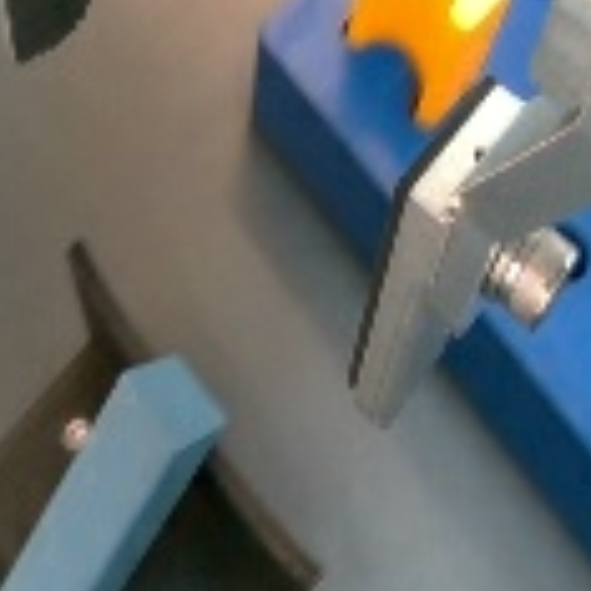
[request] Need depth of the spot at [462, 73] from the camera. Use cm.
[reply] about 31.2 cm
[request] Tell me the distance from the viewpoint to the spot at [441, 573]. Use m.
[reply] about 0.327 m
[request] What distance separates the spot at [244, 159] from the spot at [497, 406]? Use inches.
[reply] about 5.4 in
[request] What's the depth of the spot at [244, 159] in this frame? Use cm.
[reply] about 37.2 cm
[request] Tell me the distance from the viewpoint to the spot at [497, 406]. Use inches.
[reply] about 13.1 in
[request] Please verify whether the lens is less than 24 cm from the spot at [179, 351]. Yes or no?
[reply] no
